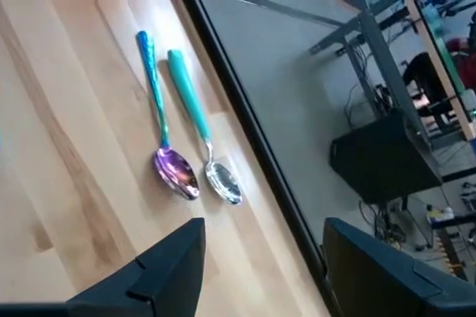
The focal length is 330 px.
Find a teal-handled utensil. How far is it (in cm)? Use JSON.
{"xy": [221, 178], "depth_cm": 37.1}
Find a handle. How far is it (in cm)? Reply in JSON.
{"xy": [174, 55], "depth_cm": 37.8}
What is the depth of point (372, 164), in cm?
226.7
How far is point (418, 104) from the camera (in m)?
2.638
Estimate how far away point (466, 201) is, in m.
3.929
